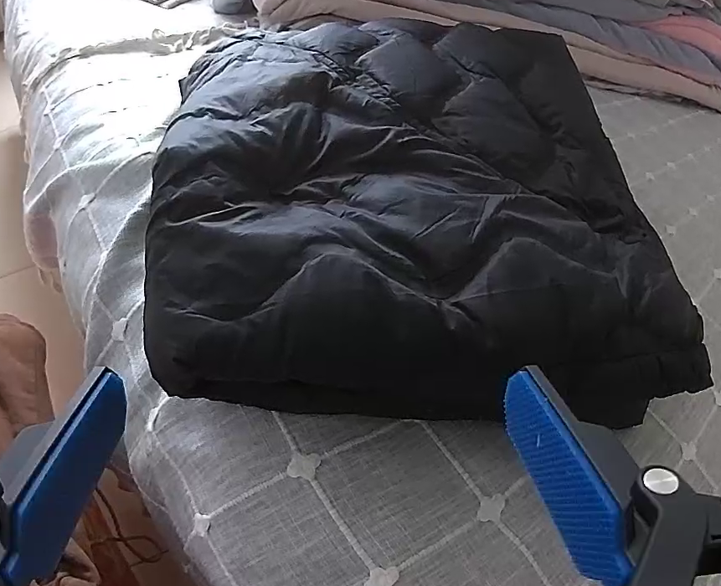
Operator: How far is the spot at x=309, y=11 from me, looking through this camera, in centimeters? No need to be exact.
Robot: ~59 centimeters.
Operator: is the spot at x=625, y=45 nearer to camera compared to the spot at x=220, y=160
Robot: No.
Operator: Compute the depth of the spot at x=711, y=441 in camera coordinates. (Unit: centimeters) No need to be exact.
Robot: ~29 centimeters.
Operator: Estimate depth: the spot at x=686, y=372. (Unit: centimeters) No need to be exact.
Robot: ~23 centimeters.
Operator: How much distance separates the camera from the spot at x=691, y=403, in centimeters? No need to be exact.
Robot: ~31 centimeters.
